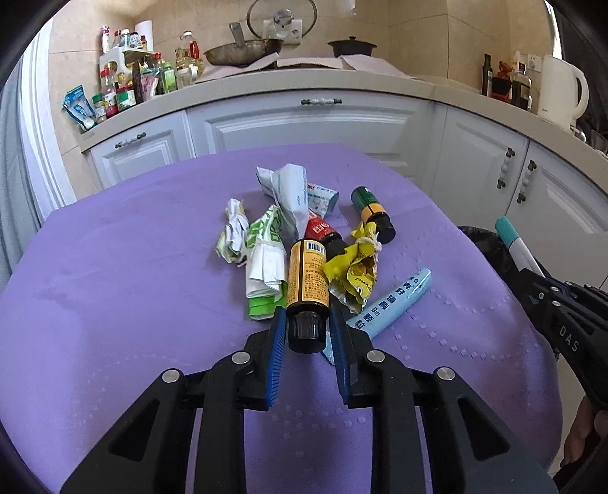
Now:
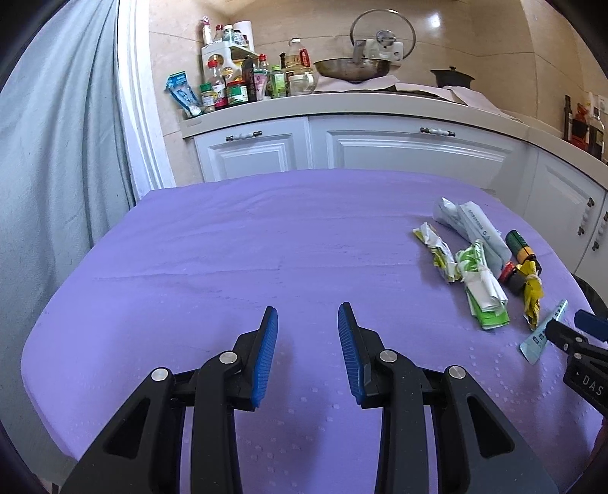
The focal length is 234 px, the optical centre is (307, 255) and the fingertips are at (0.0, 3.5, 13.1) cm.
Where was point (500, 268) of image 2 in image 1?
[293, 238]
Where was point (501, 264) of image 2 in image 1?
[294, 233]
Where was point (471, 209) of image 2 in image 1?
[282, 173]
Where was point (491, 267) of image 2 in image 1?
[284, 238]
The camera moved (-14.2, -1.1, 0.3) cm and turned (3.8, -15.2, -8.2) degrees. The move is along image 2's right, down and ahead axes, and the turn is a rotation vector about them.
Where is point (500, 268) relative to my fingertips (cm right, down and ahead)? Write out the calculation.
In image 1: (293, 238)
Lens distortion: too large to triangulate
Depth by eye ≈ 15.9 cm
Right of the camera ≈ 17.7 cm
Down from the camera ≈ 1.2 cm
Offset = (right, down, depth) - fingertips = (17.7, 1.2, 15.9) - (0.0, 3.5, 13.1) = (17.7, -2.3, 2.8) cm
Between the fingers? no
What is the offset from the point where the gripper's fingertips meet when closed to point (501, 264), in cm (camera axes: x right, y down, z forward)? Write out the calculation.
In image 1: (294, 233)
Lens distortion: too large to triangulate
Depth by eye ≈ 15.8 cm
Right of the camera ≈ 17.7 cm
Down from the camera ≈ 0.8 cm
Offset = (right, down, depth) - fingertips = (17.7, 0.8, 15.8) - (0.0, 3.5, 13.1) = (17.7, -2.7, 2.7) cm
Between the fingers? no
